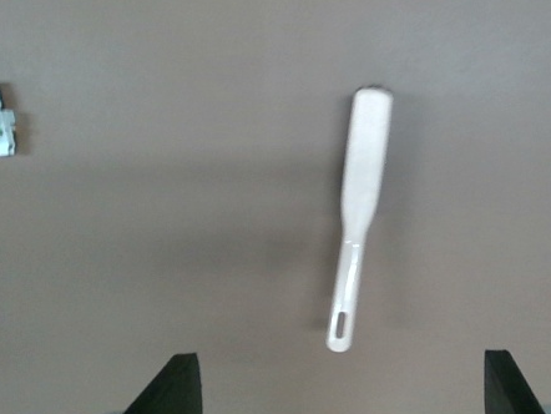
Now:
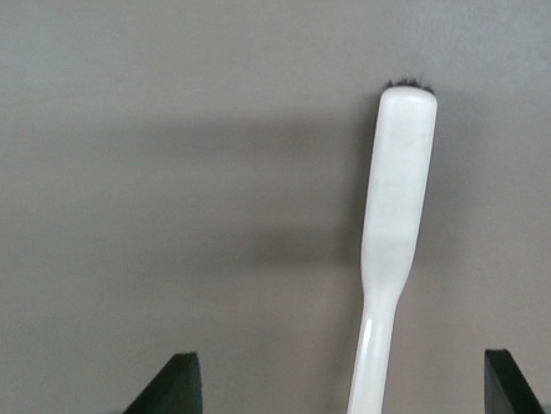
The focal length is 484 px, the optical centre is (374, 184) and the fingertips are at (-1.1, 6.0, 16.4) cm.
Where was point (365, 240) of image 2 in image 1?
[344, 188]
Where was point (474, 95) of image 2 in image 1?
[418, 96]
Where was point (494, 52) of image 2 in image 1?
[432, 68]
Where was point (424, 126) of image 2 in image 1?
[384, 114]
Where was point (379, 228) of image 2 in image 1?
[354, 180]
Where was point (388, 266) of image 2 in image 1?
[360, 205]
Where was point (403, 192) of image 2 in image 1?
[370, 156]
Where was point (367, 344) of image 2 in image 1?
[346, 257]
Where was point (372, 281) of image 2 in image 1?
[349, 215]
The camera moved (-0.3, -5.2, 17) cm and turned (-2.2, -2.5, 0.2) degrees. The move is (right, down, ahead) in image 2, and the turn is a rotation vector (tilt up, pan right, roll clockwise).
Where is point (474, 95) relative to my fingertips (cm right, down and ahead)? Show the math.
Same point in image 1: (418, 96)
Lens distortion: small
Corrected for the turn = (418, 96) rotated by (2.2, 2.5, -0.2) degrees = (439, 76)
Shift in x = 439 - 474 = -35 px
Pixels from centre = 439 - 374 = 65 px
Depth = (focal length * move right - pixels from centre * move ahead) / shift = (484 * (-0.3) - 65 * 17) / (-35) = (-145.2 - 1105) / (-35) = -1250.2 / (-35) = 35.7 cm
Right of the camera = (x - centre x) * depth / focal length = (474 - 374) * 35.7 / 484 = 7.4 cm
Down from the camera = (y - centre y) * depth / focal length = (95 - 184) * 35.7 / 484 = -6.6 cm
From the fingertips = (right, down, depth) - fingertips = (7.4, -6.6, 35.7) - (-1.1, 6.0, 16.4) = (8.5, -12.6, 19.3) cm
If I closed now, would that point be between the fingertips? no
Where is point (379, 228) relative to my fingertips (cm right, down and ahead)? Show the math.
Same point in image 1: (354, 180)
Lens distortion: small
Corrected for the turn = (354, 180) rotated by (2.2, 2.5, -0.2) degrees = (375, 161)
Shift in y = 161 - 228 = -67 px
Pixels from centre = 161 - 184 = -23 px
Depth = (focal length * move down - pixels from centre * move ahead) / shift = (484 * (-5.2) - (-23) * 17) / (-67) = (-2516.8 - (-391)) / (-67) = -2125.8 / (-67) = 31.7 cm
Right of the camera = (x - centre x) * depth / focal length = (379 - 374) * 31.7 / 484 = 0.3 cm
Down from the camera = (y - centre y) * depth / focal length = (228 - 184) * 31.7 / 484 = 2.9 cm
From the fingertips = (right, down, depth) - fingertips = (0.3, 2.9, 31.7) - (-1.1, 6.0, 16.4) = (1.4, -3.1, 15.3) cm
If I closed now, would that point be between the fingertips? no
